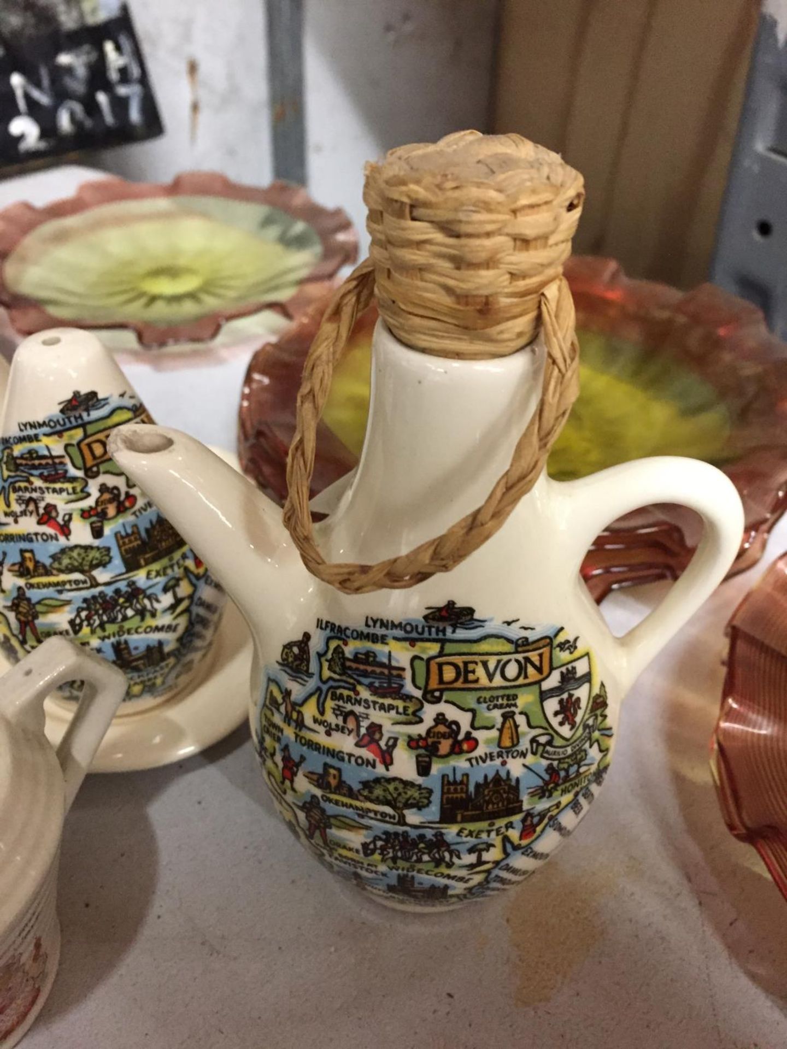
Query: The jug ceramic handle seen at (645, 492): how wide? [cm] Number only.
Result: 3.5
Query: what is distance of the braided straw handle cord seen at (453, 304) to the camera
[cm] Number only.
Result: 22.3
Query: How broad is the ceramic devon jug seen at (441, 637)? [cm] Number only.
Result: 12.5
Query: What's the depth to the jug spout seen at (207, 509)? [cm] Number only.
Result: 25.5
Query: Determine whether the jug spout seen at (207, 509) is wider than 4 cm. Yes or no?
Result: No.
